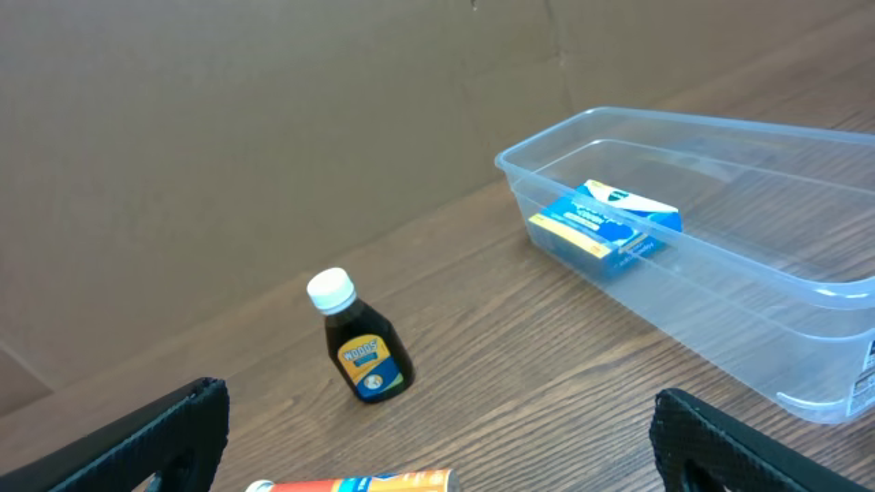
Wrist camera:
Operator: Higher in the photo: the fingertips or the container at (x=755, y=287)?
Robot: The container at (x=755, y=287).
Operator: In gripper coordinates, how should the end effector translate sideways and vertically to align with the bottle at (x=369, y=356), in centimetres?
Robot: 5.1 centimetres left, 14.3 centimetres down.
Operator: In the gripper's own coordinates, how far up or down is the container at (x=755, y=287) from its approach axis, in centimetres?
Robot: 3.6 centimetres down.
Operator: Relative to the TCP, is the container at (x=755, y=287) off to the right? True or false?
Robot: True.
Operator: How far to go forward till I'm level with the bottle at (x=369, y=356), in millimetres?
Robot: 187 millimetres.
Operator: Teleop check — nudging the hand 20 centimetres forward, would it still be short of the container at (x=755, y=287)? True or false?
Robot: False.
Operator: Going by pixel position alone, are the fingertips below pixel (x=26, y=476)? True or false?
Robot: False.
